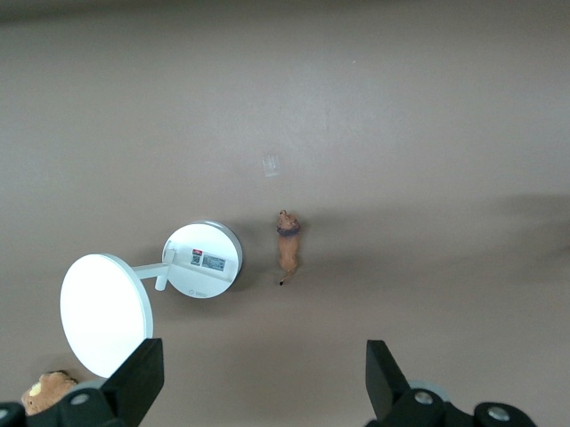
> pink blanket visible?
no
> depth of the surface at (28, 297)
~57.7 centimetres
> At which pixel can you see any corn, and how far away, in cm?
I can't spot any corn.
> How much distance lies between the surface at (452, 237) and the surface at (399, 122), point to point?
~19.7 centimetres
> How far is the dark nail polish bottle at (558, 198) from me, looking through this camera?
I can't see the dark nail polish bottle here.
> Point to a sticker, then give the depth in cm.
(210, 261), 52.7 centimetres
